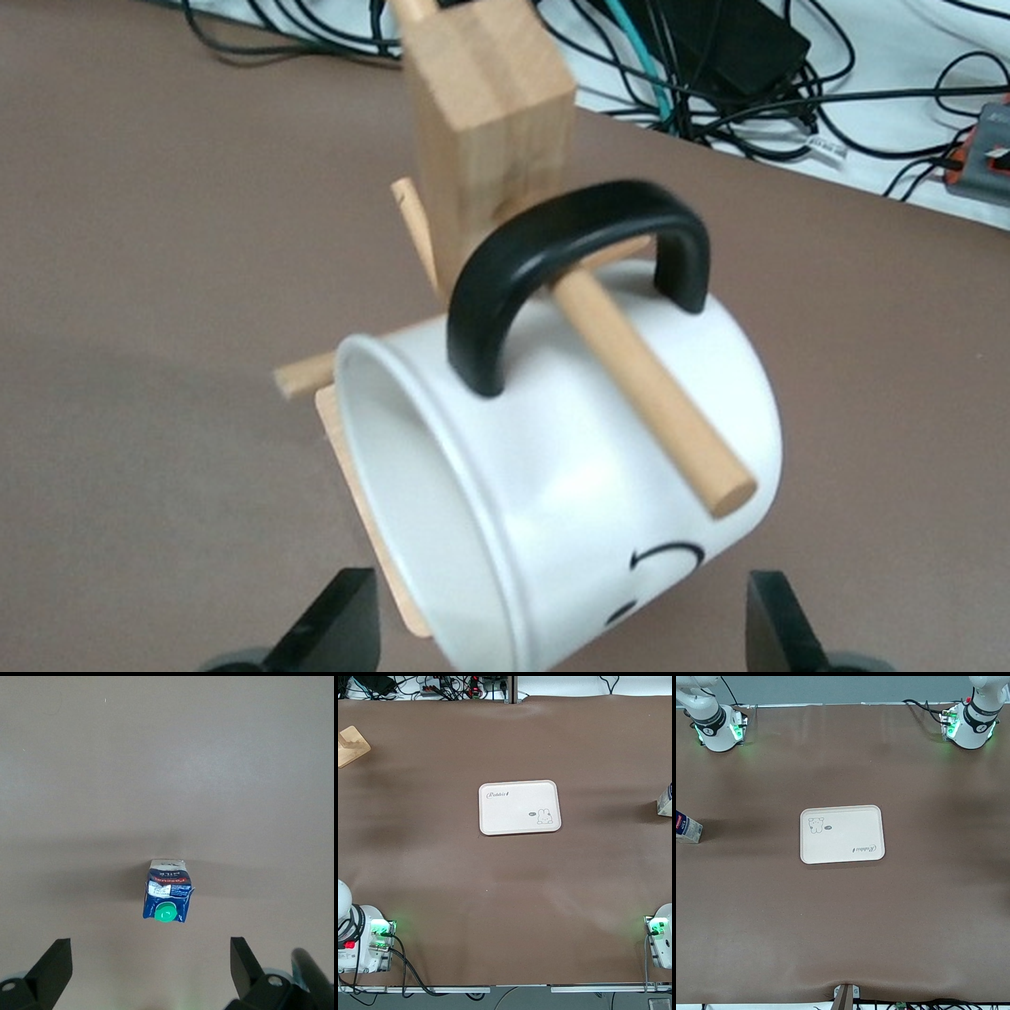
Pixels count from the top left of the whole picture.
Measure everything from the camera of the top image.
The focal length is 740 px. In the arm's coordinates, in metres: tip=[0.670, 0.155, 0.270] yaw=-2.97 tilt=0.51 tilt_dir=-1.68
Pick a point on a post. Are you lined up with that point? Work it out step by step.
Post: at (488, 127)
Where the gripper would land: (562, 618)
Error right in the image ≈ -0.019 m
Error up in the image ≈ 0.079 m
Image right, in the arm's axes = (cos(yaw), sin(yaw)) = (cos(-2.97), sin(-2.97)) = (-0.985, -0.171)
Image up, in the arm's axes = (-sin(yaw), cos(yaw)) = (0.171, -0.985)
Move = error right × image right + error up × image up = -0.019 × (-0.985, -0.171) + 0.079 × (0.171, -0.985) = (0.032, -0.075) m
New position = tip + move = (0.670, 0.155) + (0.032, -0.075) = (0.702, 0.080) m
Distance to move = √(0.032² + (-0.075)²) = 0.082 m
Lined up (within 0.02 m)? 0.082 ≥ 0.02, so no
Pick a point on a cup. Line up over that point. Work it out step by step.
Cup: at (563, 486)
Where the gripper would land: (562, 618)
Error right in the image ≈ -0.002 m
Error up in the image ≈ 0.025 m
Image right, in the arm's axes = (cos(yaw), sin(yaw)) = (cos(-2.97), sin(-2.97)) = (-0.985, -0.171)
Image up, in the arm's axes = (-sin(yaw), cos(yaw)) = (0.171, -0.985)
Move = error right × image right + error up × image up = -0.002 × (-0.985, -0.171) + 0.025 × (0.171, -0.985) = (0.006, -0.024) m
New position = tip + move = (0.670, 0.155) + (0.006, -0.024) = (0.676, 0.131) m
Distance to move = √(0.006² + (-0.024)²) = 0.025 m
Already lined up (within 0.02 m)? 0.025 ≥ 0.02, so no
